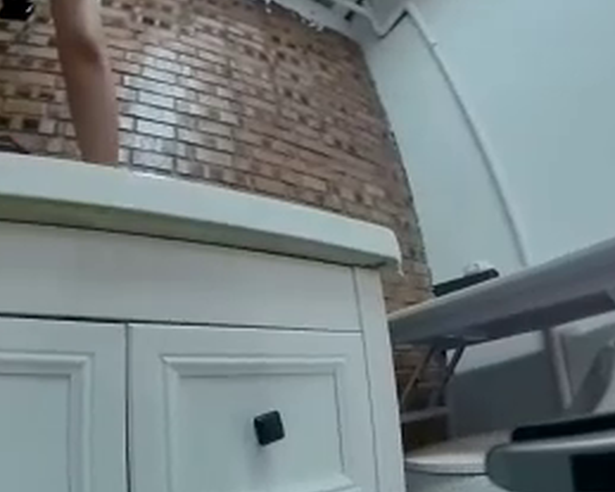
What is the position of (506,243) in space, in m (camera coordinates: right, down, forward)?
(0.658, -0.024, 1.163)

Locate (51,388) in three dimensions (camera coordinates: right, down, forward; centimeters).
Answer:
(-21.4, 11.5, 23.5)

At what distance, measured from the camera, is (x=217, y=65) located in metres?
1.216

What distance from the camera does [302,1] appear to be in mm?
1803

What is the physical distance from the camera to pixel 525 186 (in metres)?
1.147

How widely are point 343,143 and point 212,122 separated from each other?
0.522 meters

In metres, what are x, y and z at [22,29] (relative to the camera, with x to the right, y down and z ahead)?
(-0.834, -0.731, 0.853)

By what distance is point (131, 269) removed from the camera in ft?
1.050

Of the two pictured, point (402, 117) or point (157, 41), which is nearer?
point (157, 41)

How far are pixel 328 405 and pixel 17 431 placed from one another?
12.57 inches

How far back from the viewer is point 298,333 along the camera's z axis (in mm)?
396

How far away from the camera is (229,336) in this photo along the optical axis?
0.347 meters

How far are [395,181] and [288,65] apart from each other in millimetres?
632

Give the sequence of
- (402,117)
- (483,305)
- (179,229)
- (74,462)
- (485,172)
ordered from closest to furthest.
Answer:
(74,462)
(179,229)
(483,305)
(485,172)
(402,117)

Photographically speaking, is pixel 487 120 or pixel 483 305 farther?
pixel 487 120

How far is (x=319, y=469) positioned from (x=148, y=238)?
0.310 meters

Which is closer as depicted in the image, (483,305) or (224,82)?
(483,305)

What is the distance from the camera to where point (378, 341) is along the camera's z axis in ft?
1.517

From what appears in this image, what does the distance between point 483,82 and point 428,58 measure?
308 millimetres

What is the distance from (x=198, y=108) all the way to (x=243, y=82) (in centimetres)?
25.2

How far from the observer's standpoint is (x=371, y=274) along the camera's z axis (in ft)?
1.655

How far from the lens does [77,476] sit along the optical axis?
214mm

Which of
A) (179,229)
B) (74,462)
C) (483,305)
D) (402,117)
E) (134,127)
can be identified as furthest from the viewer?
(402,117)
